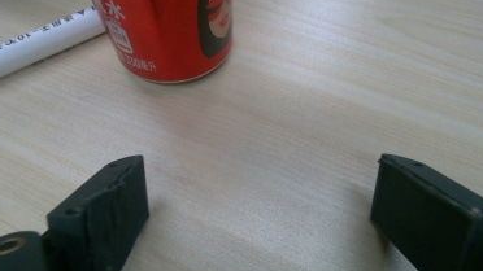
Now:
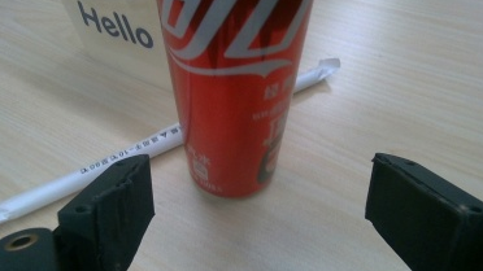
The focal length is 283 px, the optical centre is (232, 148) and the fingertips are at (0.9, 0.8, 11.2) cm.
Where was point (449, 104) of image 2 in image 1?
out of view
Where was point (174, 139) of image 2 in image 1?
[94, 20]
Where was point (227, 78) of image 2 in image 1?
out of view
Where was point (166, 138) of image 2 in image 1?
[84, 16]
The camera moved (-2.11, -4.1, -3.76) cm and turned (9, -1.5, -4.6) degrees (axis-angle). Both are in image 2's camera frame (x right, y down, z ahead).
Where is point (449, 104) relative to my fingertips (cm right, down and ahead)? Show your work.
In image 1: out of view, so can't triangulate
Depth by eye ≈ 22.9 cm
Right of the camera ≈ 17.8 cm
Down from the camera ≈ -3.6 cm
From the fingertips = (right, down, depth) − fingertips = (17.8, -3.6, 22.9) − (0.9, 0.8, 11.2) = (16.9, -4.4, 11.7) cm
Between the fingers? no
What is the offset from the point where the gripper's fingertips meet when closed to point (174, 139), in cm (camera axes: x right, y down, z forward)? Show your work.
In image 1: (94, 20)
Lens distortion: small
With the camera's turn undone = (94, 20) rotated by (-9, 1.5, 4.6) degrees = (119, 62)
Parallax in y = 62 − 139 = -77 px
Pixels from centre = 62 − 148 = -86 px
Depth = (focal length × move down − pixels from centre × move ahead) / parallax = (283 × (-4.1) − (-86) × (-3.76)) / (-77) = (-1160.3 − 323.36) / (-77) = -1483.66 / (-77) = 19.3 cm
Right of the camera = (x − centre x) × depth / focal length = (174 − 232) × 19.3 / 283 = -4.0 cm
Down from the camera = (y − centre y) × depth / focal length = (139 − 148) × 19.3 / 283 = -0.6 cm
From the fingertips = (right, down, depth) − fingertips = (-4.0, -0.6, 19.3) − (0.9, 0.8, 11.2) = (-4.9, -1.4, 8.1) cm
Between the fingers? no
